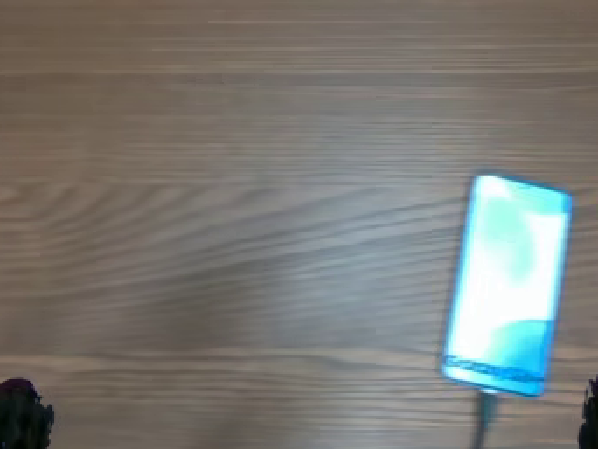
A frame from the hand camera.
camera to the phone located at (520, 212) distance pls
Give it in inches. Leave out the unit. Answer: 17.1
